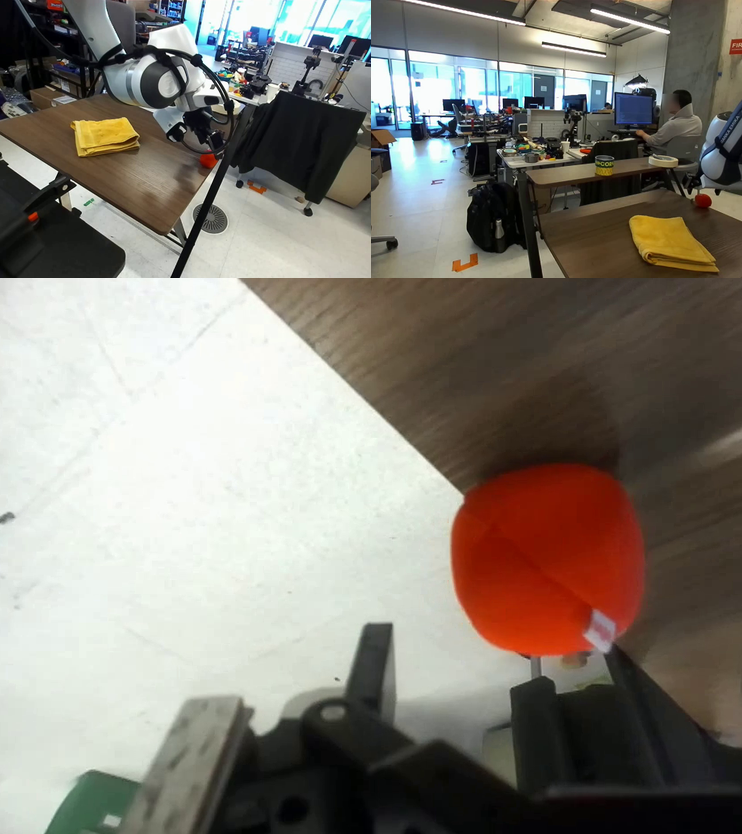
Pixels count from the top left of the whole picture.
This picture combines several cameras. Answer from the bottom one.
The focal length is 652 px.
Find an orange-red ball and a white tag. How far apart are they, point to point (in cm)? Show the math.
Orange-red ball: pixel (543, 555), depth ≈ 15.3 cm
White tag: pixel (601, 629), depth ≈ 15.7 cm
Offset across the image ≈ 2.3 cm
Depth offset = 15.7 - 15.3 = 0.4 cm
Distance = √(offset across the image² + depth offset²) = √(2.3² + 0.4²) = 2.3 cm
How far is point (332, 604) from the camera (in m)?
1.480
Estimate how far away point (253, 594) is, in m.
1.475
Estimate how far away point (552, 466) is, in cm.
16.5
